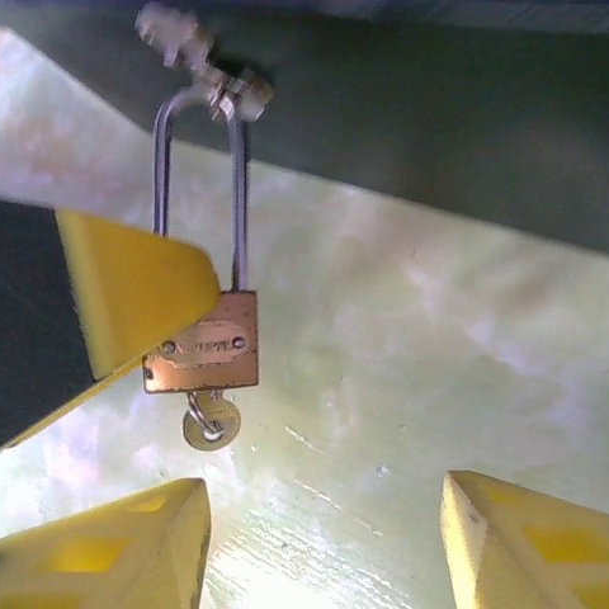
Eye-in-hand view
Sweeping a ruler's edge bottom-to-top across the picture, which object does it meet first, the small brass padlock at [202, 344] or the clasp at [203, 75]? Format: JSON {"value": "the small brass padlock"}
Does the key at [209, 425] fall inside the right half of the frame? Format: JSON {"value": "no"}
